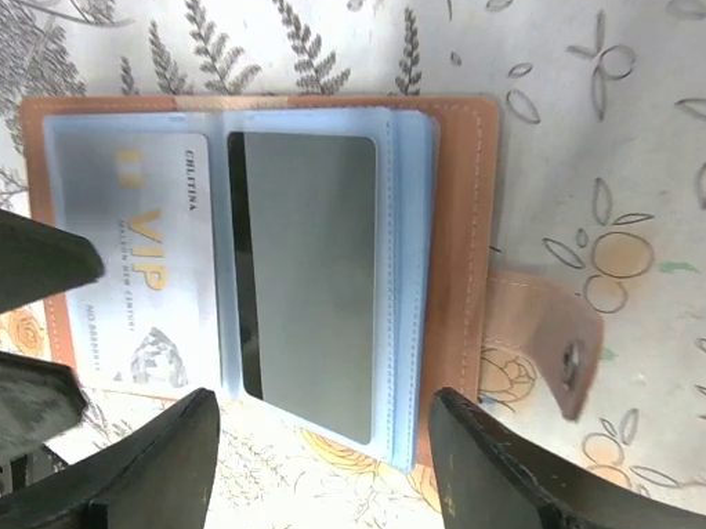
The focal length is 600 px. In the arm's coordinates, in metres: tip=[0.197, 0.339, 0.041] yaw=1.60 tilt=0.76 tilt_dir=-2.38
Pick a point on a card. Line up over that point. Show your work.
Card: pixel (127, 177)
Going straight down, the gripper lands at: (365, 372)
Error right in the picture ~ -0.085 m
Error up in the picture ~ 0.050 m
Picture right, in the arm's axes = (cos(yaw), sin(yaw)) = (cos(1.60), sin(1.60)) = (-0.029, 1.000)
Picture up, in the arm's axes = (-sin(yaw), cos(yaw)) = (-1.000, -0.029)
Move = error right * picture right + error up * picture up = -0.085 * (-0.029, 1.000) + 0.050 * (-1.000, -0.029) = (-0.048, -0.086) m
New position = tip + move = (0.197, 0.339) + (-0.048, -0.086) = (0.149, 0.253) m
Distance to move = sqrt((-0.048)**2 + (-0.086)**2) = 0.098 m
Already lined up (within 0.02 m)? 0.098 >= 0.02, so no
